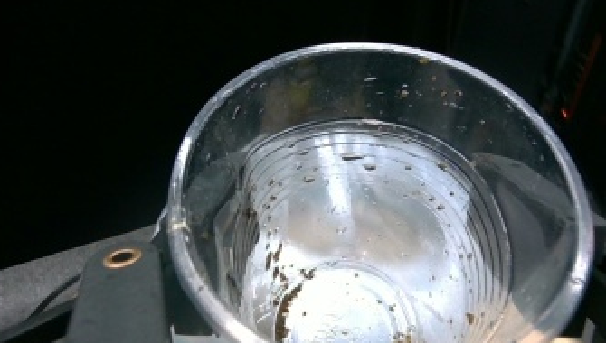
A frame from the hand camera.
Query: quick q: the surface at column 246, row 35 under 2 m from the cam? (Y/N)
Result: Y
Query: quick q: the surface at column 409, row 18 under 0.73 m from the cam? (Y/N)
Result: N
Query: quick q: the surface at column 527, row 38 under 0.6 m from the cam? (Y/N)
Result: N
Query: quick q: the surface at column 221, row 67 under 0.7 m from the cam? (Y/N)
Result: N
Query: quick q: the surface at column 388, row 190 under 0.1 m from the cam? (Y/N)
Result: N
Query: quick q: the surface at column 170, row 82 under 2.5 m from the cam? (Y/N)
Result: Y
